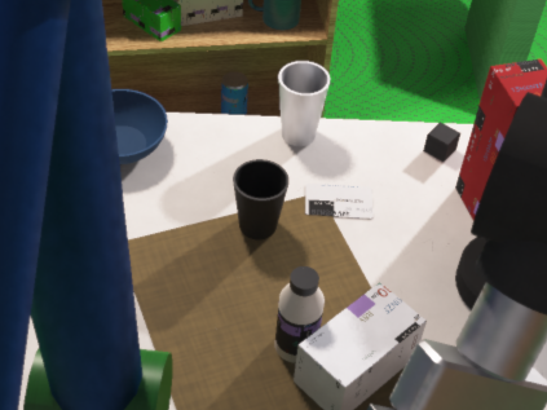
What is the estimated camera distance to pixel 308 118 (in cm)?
128.5

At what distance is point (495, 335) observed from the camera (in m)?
0.607

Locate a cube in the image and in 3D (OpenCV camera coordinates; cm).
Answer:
(441,141), at (22.2, -8.3, 130.4)

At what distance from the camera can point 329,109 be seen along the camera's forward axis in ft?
8.528

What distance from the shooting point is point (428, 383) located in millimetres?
606

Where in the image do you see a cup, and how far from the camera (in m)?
(259, 184), 1.213 m

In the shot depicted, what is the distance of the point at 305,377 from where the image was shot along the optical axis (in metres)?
1.053

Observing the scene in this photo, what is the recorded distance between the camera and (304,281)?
40.09 inches
